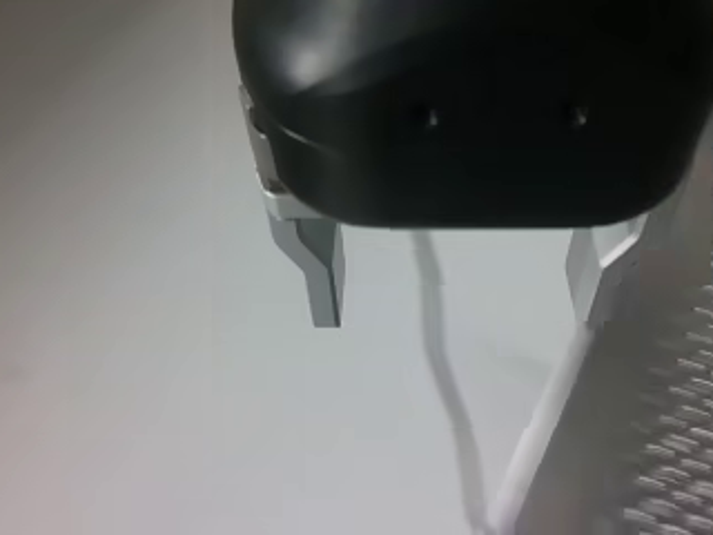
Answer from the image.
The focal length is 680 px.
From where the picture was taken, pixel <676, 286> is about 427 mm away.
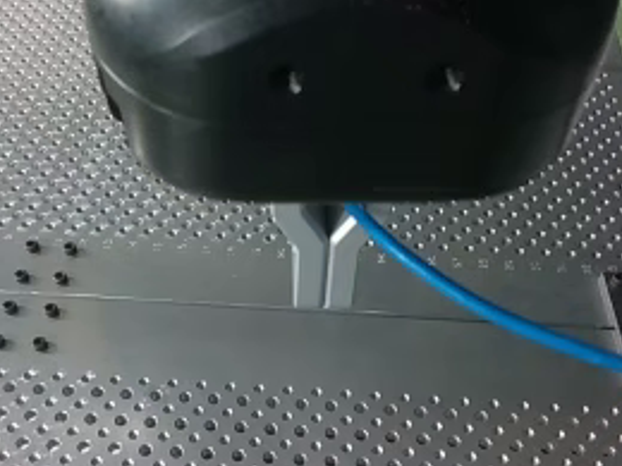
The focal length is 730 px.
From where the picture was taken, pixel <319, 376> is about 503 mm away.
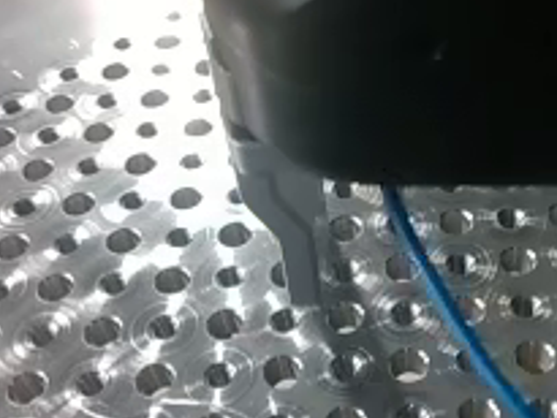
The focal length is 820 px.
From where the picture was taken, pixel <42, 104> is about 264 mm away.
